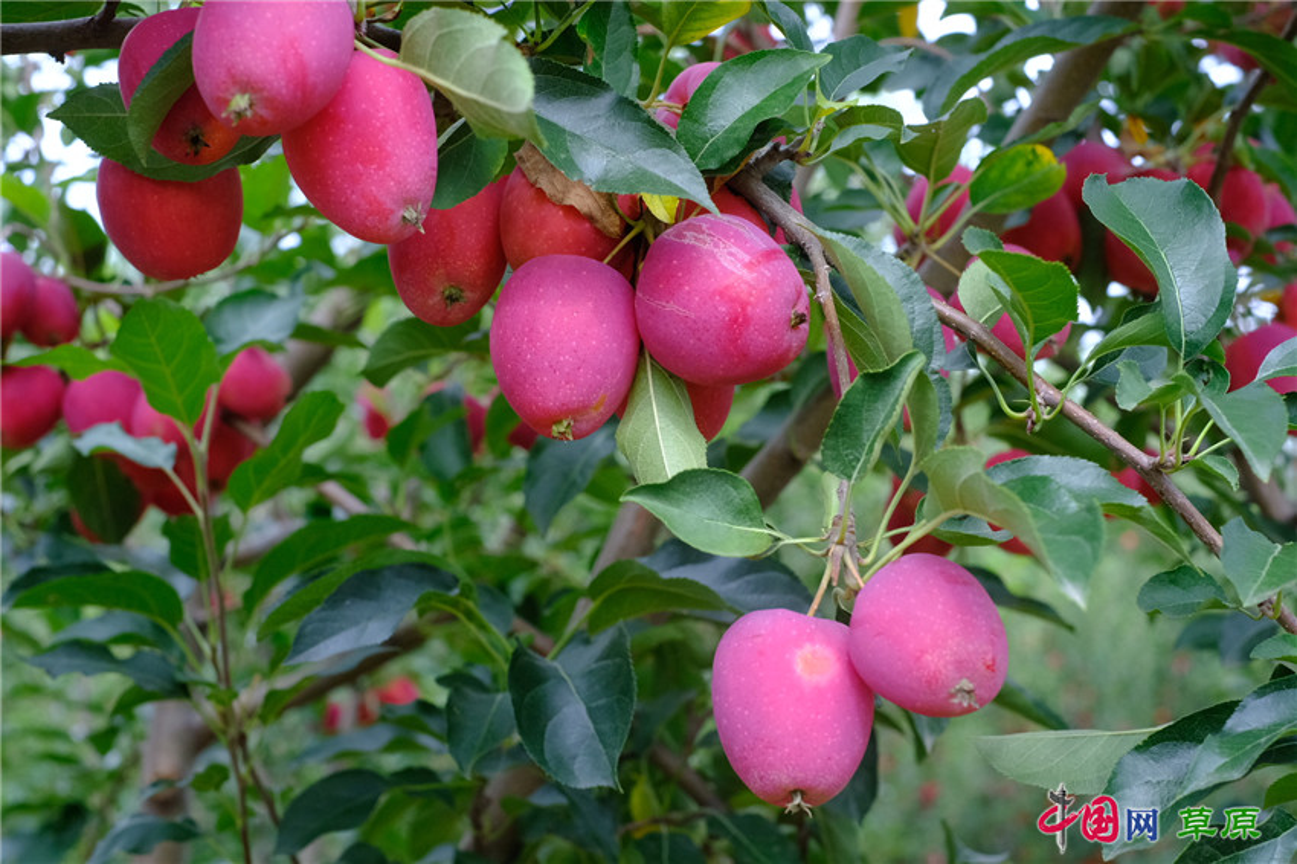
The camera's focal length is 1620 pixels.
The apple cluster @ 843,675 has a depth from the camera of 0.407 metres.
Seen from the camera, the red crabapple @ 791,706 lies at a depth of 0.400 metres.
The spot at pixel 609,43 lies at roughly 0.460 metres from the camera.
